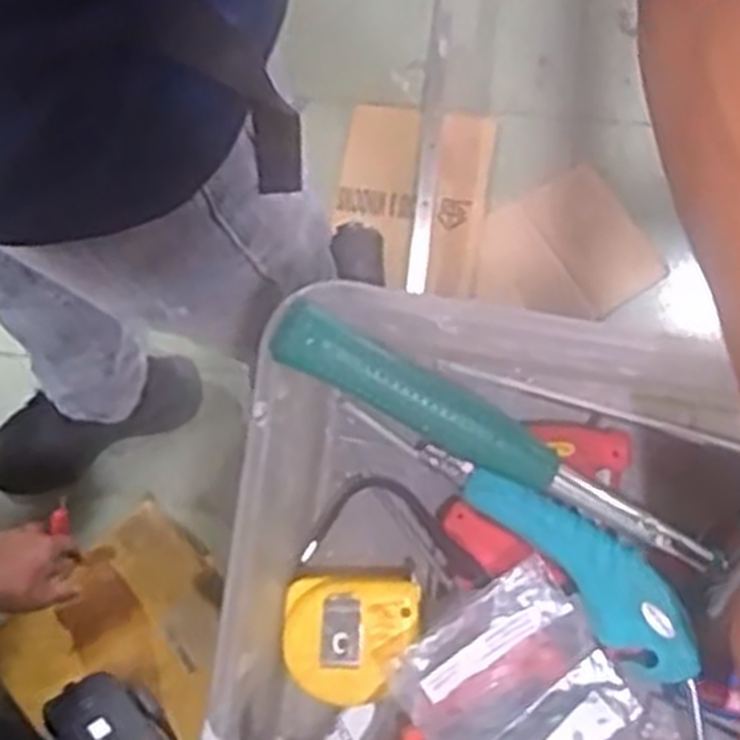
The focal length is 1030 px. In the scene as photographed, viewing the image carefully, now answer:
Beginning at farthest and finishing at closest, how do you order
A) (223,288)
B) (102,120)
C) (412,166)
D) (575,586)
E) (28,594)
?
(412,166)
(28,594)
(223,288)
(575,586)
(102,120)

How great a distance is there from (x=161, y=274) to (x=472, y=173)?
2.838 ft

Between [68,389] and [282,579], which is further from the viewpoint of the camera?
[68,389]

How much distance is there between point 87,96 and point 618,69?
3.725 ft

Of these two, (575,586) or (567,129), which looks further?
(567,129)

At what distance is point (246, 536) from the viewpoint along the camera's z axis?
1.619 ft

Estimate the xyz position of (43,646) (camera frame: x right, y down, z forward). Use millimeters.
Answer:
(-365, 313, 1209)

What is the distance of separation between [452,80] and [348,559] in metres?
1.013

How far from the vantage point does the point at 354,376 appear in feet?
1.561

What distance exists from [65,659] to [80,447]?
24.2 centimetres

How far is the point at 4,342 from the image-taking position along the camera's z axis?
1.391 meters

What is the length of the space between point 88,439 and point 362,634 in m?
0.808

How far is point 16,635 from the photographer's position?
122.1 cm

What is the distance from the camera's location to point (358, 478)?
1.811 feet

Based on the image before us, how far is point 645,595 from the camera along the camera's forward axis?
0.501 m

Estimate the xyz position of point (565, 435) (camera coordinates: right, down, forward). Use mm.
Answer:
(101, 34, 525)

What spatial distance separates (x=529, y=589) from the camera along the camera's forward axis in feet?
1.667

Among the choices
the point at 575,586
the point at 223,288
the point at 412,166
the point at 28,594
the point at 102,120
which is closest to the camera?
the point at 102,120

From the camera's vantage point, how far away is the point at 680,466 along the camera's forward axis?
550 millimetres

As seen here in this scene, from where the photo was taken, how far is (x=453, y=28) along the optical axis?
1.456 m

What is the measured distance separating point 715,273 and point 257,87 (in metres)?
0.225

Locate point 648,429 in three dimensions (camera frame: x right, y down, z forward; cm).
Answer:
(15.2, 3.2, 54.8)

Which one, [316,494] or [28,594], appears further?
[28,594]
